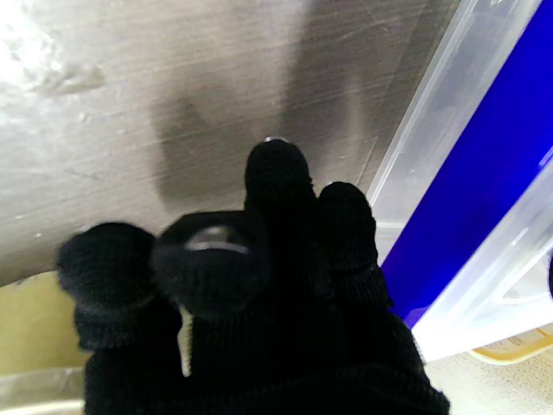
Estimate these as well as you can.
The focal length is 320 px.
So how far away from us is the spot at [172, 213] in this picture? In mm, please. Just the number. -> 137
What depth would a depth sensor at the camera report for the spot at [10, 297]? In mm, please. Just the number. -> 125
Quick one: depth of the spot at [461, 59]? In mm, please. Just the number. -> 133
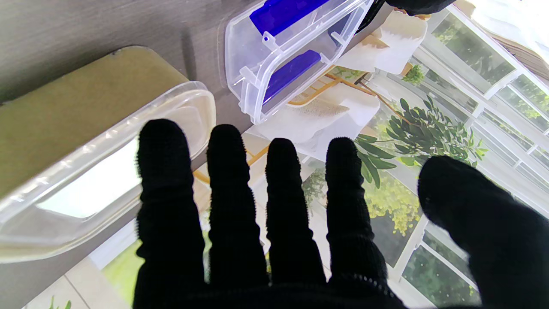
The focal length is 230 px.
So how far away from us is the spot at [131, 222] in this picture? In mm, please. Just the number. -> 423
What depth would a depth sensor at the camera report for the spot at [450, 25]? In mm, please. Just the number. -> 837
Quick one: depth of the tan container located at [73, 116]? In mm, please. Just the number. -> 138
